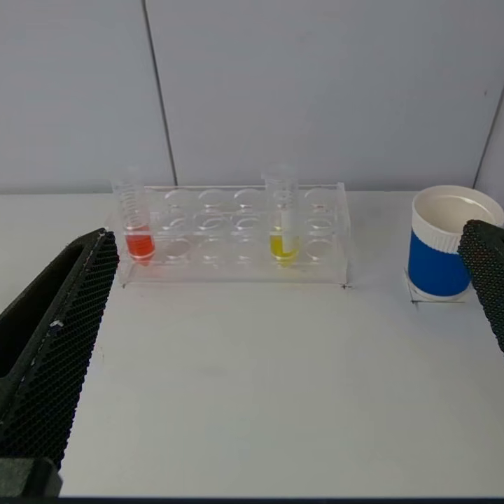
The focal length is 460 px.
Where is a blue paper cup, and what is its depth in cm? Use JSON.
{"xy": [447, 205], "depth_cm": 42.3}
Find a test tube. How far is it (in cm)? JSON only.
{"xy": [127, 191], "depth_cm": 44.0}
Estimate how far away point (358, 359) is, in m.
0.396
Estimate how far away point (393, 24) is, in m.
0.476
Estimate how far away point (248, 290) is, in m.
0.464
